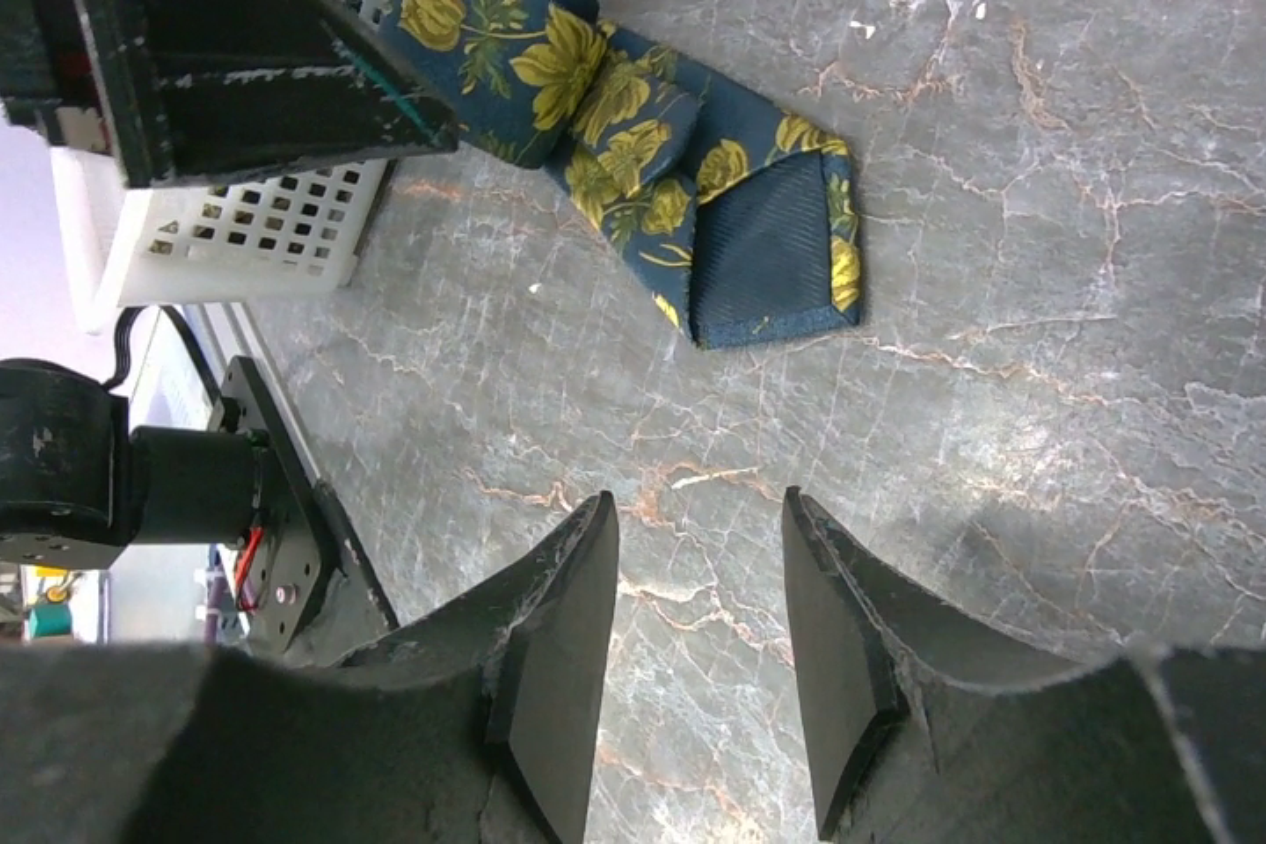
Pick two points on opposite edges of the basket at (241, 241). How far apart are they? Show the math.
True size ≈ 14.9 cm
Edges: (62, 240), (355, 251)
Apparent size = √((355 - 62)² + (251 - 240)²) = 293 px
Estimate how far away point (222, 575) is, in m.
0.474
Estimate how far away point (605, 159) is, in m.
0.246
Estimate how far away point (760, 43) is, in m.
0.231
